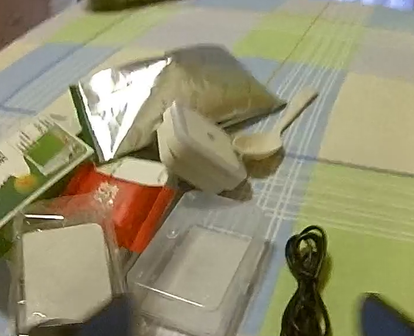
[request] What is the true 3D distance from the white spoon at [273, 134] to point [45, 3]? Tell me briefly.
[reply] Around 1.367 m, point to point.
[request] Any idea how far the white plug-like block at [202, 146] is from the red packet at [130, 205]? Tell me briefly.
[reply] roughly 0.068 m
[request] Report the point-to-point distance between the green-and-white box at [2, 192] and the silver foil pouch at [172, 94]. Tell me briefly.
[reply] About 0.160 m apart.
